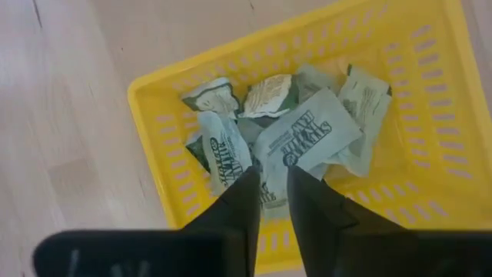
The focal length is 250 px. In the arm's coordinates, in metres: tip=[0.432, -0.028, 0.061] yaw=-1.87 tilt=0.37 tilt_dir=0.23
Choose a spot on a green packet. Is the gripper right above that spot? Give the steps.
Green packet: pixel (212, 97)
Going straight down, the gripper lands at: (276, 166)
Offset right in the image ≈ -0.038 m
Offset up in the image ≈ 0.042 m
Image right, in the arm's axes = (cos(yaw), sin(yaw)) = (cos(-1.87), sin(-1.87)) = (-0.295, -0.956)
Image up, in the arm's axes = (-sin(yaw), cos(yaw)) = (0.956, -0.295)
Move = offset right × image right + offset up × image up = -0.038 × (-0.295, -0.956) + 0.042 × (0.956, -0.295) = (0.051, 0.024) m
Target = tip + move = (0.432, -0.028) + (0.051, 0.024) = (0.483, -0.004) m
Length of the move = √(0.051² + 0.024²) = 0.056 m
Lined up (within 0.02 m)? 0.056 ≥ 0.02, so no
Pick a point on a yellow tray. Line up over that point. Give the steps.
Yellow tray: pixel (400, 38)
Going straight down, the gripper lands at: (276, 166)
Offset right in the image ≈ 0.065 m
Offset up in the image ≈ 0.071 m
Image right, in the arm's axes = (cos(yaw), sin(yaw)) = (cos(-1.87), sin(-1.87)) = (-0.295, -0.956)
Image up, in the arm's axes = (-sin(yaw), cos(yaw)) = (0.956, -0.295)
Move = offset right × image right + offset up × image up = 0.065 × (-0.295, -0.956) + 0.071 × (0.956, -0.295) = (0.049, -0.083) m
Target = tip + move = (0.432, -0.028) + (0.049, -0.083) = (0.481, -0.111) m
Length of the move = √(0.049² + (-0.083)²) = 0.096 m
Lined up already (within 0.02 m)? 0.096 ≥ 0.02, so no
